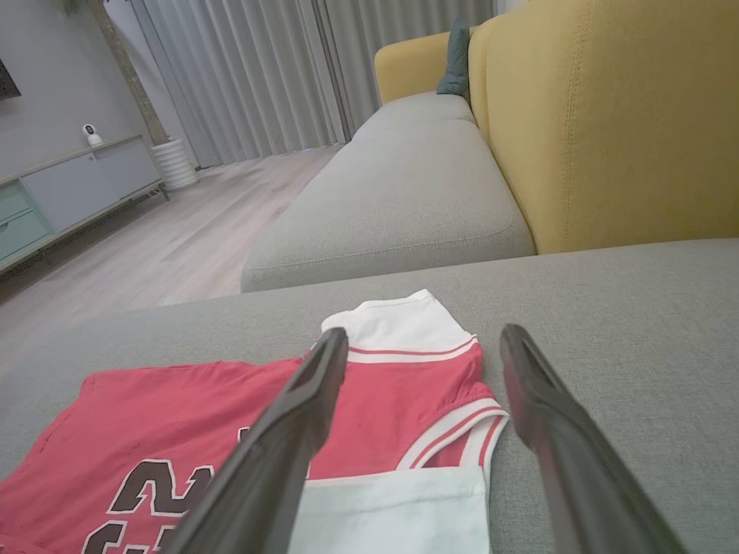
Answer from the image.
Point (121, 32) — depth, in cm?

337.3

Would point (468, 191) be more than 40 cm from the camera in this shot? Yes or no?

yes

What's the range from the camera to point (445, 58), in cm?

246.8

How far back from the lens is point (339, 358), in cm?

9.8

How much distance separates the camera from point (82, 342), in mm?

561

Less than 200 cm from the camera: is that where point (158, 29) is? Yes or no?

no

